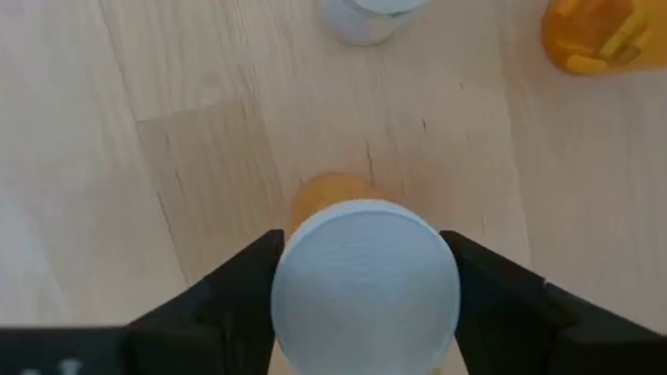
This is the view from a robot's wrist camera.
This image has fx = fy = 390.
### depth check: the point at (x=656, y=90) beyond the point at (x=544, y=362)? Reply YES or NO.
YES

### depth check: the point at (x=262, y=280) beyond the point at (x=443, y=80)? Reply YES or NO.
NO

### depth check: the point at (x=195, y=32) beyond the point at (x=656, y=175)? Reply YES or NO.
NO

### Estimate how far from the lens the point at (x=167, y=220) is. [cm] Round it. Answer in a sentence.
The camera sees the point at (x=167, y=220) at a depth of 15 cm.

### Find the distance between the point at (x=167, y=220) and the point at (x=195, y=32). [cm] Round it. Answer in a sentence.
The real-world distance between the point at (x=167, y=220) and the point at (x=195, y=32) is approximately 7 cm.

